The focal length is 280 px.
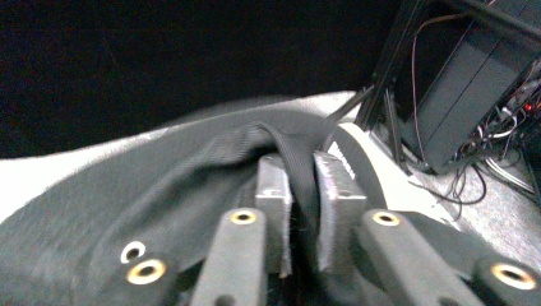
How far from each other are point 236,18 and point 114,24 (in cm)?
37.6

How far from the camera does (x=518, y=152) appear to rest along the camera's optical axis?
4.786ft

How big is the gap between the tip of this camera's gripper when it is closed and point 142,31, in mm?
921

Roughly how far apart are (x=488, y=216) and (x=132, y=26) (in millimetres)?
1617

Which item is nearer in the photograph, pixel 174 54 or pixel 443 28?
pixel 174 54

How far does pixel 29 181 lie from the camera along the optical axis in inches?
35.66

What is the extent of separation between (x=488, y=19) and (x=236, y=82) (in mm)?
914

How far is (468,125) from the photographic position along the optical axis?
1.14m

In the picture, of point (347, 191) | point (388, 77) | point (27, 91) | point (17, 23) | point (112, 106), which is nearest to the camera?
point (347, 191)

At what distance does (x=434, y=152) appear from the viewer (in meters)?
1.29

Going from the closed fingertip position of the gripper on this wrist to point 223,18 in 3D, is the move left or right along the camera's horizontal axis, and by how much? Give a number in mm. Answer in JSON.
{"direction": "left", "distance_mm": 162}

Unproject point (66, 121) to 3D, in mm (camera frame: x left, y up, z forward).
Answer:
(701, 107, 951)

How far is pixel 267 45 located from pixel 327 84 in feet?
1.28

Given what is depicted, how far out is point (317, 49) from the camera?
45.01 inches

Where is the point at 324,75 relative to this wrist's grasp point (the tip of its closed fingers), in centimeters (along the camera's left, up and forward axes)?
(-24.0, 35.7, 114.9)

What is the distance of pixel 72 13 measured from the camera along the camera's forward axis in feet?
2.47

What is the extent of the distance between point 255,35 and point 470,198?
122.7cm

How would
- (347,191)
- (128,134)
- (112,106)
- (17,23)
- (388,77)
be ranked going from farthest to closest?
(388,77) > (128,134) > (112,106) > (17,23) > (347,191)

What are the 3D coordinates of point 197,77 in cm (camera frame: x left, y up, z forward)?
(26.9, 28.0, 102.4)

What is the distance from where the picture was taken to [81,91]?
89.8cm

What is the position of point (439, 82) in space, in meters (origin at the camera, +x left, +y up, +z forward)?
(-0.729, 0.304, 1.186)

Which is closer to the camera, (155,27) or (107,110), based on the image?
(155,27)

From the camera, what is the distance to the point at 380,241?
0.06 metres

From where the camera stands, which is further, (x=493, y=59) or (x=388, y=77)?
(x=388, y=77)

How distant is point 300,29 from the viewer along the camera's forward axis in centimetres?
105.6

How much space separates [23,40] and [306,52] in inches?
35.99

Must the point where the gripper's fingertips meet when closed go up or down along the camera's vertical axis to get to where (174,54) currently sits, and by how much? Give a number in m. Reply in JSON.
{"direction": "up", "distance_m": 0.340}
